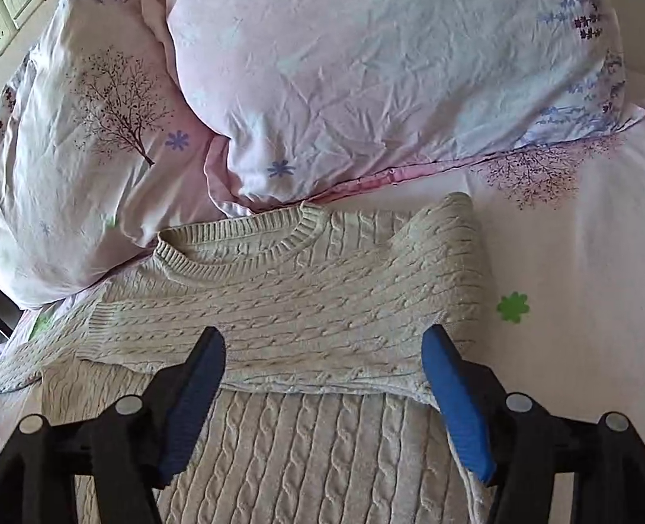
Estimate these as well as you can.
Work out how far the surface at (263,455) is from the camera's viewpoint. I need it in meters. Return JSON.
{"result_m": 0.210}
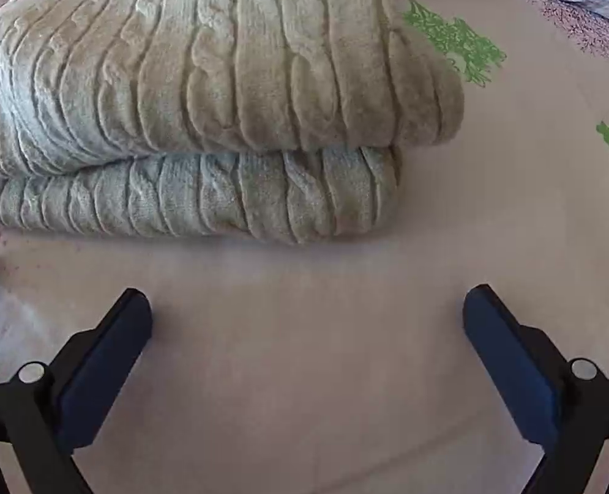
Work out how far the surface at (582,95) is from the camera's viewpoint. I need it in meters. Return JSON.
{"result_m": 0.179}
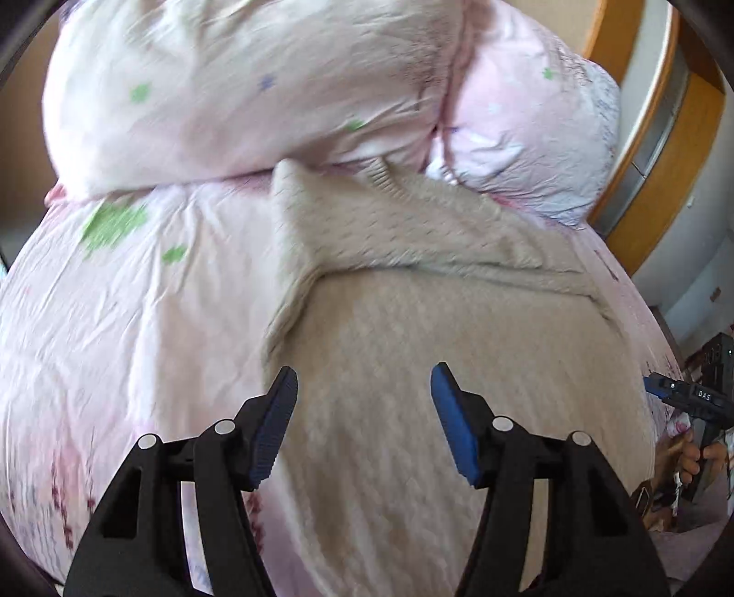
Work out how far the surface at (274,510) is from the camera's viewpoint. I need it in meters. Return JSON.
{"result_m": 0.114}
